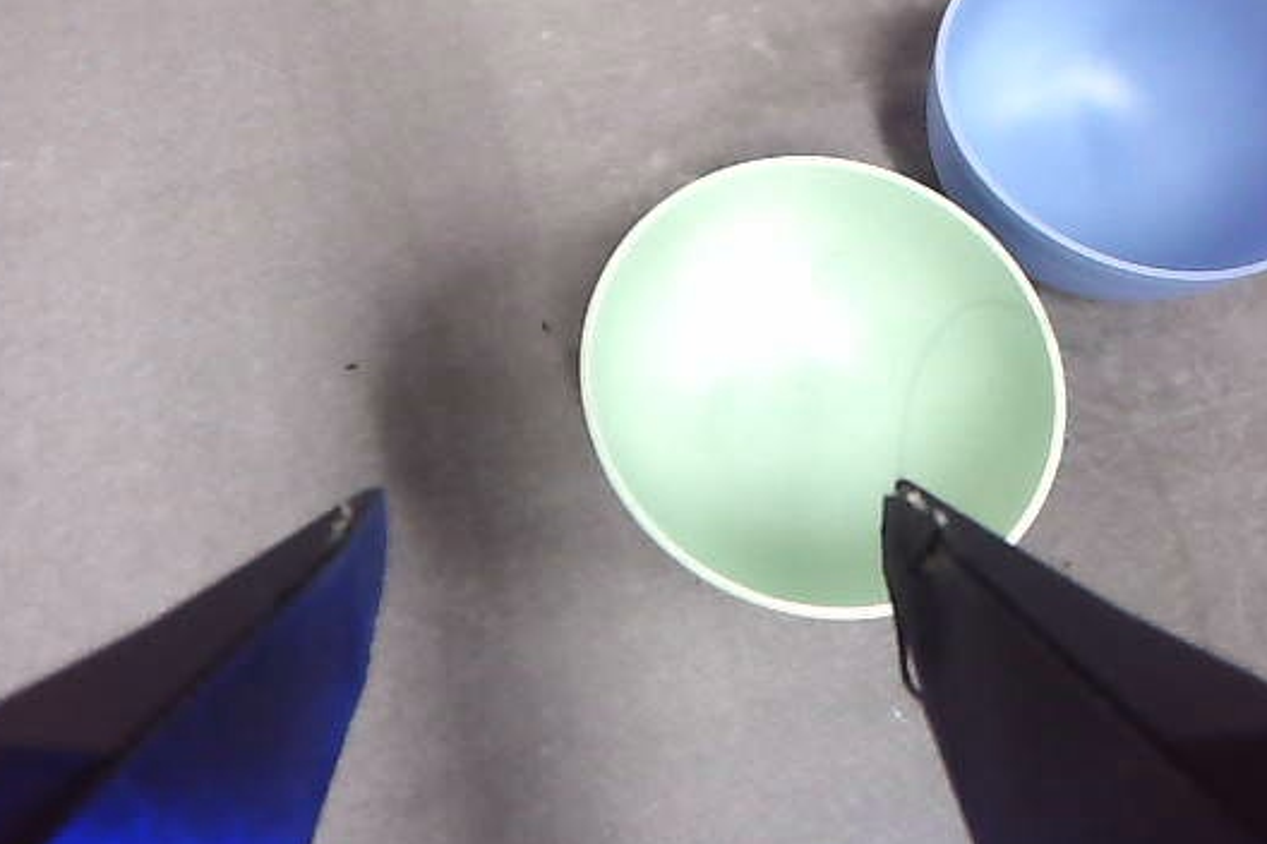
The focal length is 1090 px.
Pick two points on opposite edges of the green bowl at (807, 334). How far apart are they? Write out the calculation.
Physical span ≈ 14.9 cm
Opposite edges: (619, 497), (1015, 266)
Span in pixels = √((1015 − 619)² + (497 − 266)²) = 458 px
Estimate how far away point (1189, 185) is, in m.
0.433
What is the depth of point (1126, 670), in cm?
8.7
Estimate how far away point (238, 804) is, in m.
0.094
